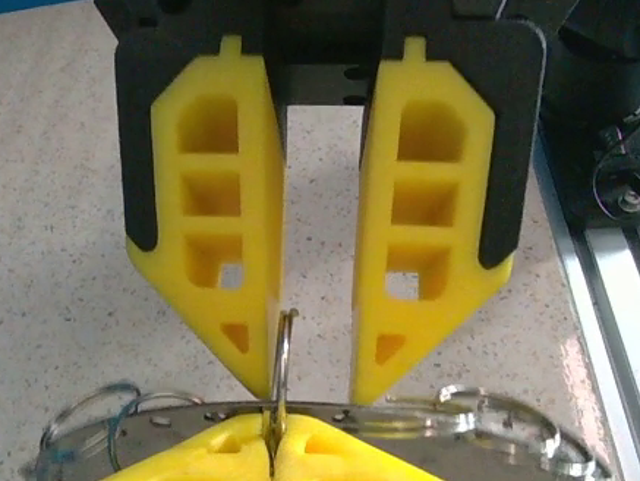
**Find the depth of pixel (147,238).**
Roughly 10.0 centimetres

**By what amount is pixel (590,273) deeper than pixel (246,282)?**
Roughly 25.1 centimetres

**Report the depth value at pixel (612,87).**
Roughly 36.2 centimetres

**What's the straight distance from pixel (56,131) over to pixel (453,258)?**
Roughly 47.5 centimetres

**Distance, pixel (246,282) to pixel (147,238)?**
Roughly 2.0 centimetres

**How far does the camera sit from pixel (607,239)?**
Roughly 36.3 centimetres

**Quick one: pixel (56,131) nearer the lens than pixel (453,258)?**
No

